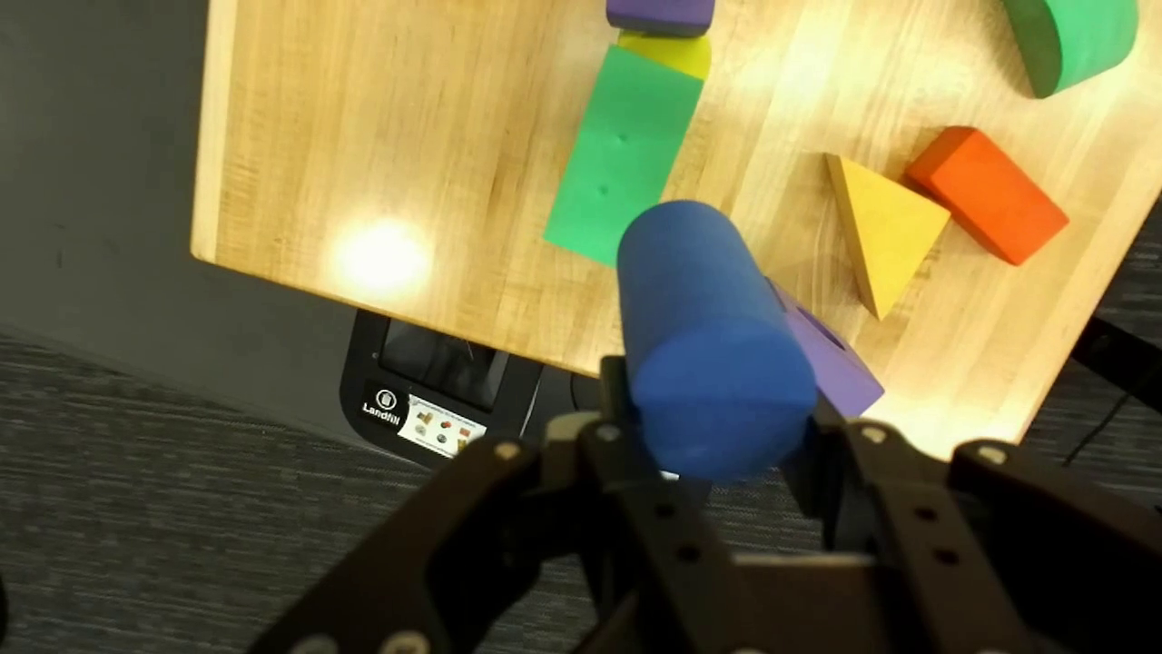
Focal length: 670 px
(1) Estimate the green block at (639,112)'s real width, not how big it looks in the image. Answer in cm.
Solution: 3.6 cm
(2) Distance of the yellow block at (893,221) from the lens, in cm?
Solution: 38.3 cm
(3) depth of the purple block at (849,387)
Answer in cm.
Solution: 37.6 cm
